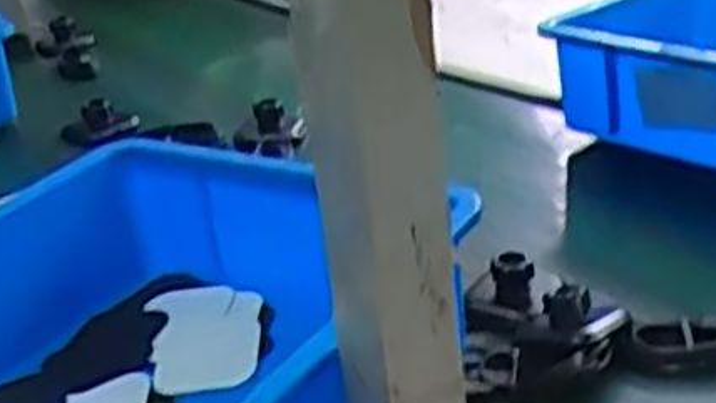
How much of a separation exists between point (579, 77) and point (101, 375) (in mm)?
419

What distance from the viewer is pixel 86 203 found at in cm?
67.3

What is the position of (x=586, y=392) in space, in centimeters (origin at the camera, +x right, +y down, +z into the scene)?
(12.5, 10.5, 59.4)

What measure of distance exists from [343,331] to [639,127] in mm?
434

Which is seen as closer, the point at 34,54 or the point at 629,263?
the point at 629,263

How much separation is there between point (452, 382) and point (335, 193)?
0.10 m

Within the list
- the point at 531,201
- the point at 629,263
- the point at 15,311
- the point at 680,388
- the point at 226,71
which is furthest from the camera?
the point at 226,71

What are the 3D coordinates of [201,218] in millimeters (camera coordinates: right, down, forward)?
(-98, 10, 705)

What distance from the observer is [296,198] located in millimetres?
689

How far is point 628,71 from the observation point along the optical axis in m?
0.80

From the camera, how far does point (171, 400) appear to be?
0.62 metres

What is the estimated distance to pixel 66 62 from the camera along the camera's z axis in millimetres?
1257

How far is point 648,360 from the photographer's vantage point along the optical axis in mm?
611

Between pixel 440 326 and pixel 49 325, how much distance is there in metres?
0.33

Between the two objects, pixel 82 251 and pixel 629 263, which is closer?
pixel 82 251

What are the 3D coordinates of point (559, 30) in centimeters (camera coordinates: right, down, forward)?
(15.4, -13.1, 82.5)

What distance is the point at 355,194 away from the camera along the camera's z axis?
439 millimetres

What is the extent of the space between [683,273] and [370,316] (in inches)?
16.03

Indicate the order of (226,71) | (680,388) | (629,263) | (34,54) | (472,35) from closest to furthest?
(680,388) → (629,263) → (472,35) → (34,54) → (226,71)

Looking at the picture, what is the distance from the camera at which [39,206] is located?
0.66 m

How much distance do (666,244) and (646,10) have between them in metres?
0.24

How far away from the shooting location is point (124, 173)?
0.68m

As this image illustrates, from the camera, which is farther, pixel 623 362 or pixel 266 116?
pixel 266 116
